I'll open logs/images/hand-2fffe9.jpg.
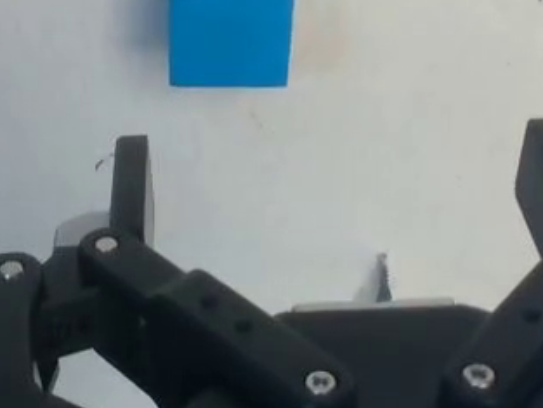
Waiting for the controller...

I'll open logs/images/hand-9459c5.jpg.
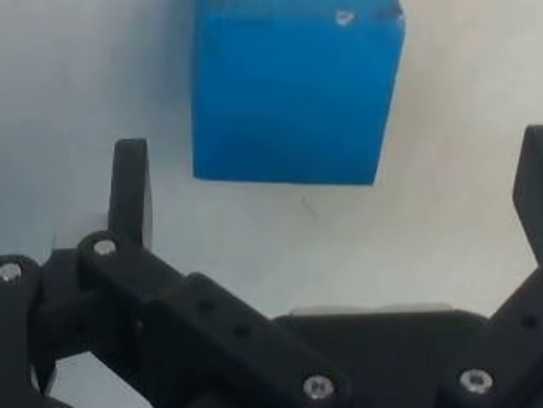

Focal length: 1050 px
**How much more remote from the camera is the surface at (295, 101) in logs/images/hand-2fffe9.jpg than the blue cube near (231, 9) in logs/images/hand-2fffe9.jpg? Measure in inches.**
Roughly 3.2 inches farther from the camera.

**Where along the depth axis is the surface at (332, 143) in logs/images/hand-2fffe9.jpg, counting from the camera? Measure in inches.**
Close to 20.8 inches.

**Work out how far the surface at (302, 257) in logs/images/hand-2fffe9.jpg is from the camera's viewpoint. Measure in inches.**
I'd estimate 22.3 inches.

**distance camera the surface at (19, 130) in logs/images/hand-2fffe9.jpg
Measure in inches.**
It's 20.3 inches away.

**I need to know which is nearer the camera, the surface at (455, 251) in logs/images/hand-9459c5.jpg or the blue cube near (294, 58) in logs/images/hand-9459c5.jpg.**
Closer: the blue cube near (294, 58) in logs/images/hand-9459c5.jpg

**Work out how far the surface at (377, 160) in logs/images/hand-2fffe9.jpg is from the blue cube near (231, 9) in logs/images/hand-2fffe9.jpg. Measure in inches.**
I'd say 5.4 inches.

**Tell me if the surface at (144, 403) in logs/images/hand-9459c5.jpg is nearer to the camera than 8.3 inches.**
Nope.

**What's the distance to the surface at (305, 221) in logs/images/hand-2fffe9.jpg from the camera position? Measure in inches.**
Roughly 21.8 inches from the viewpoint.

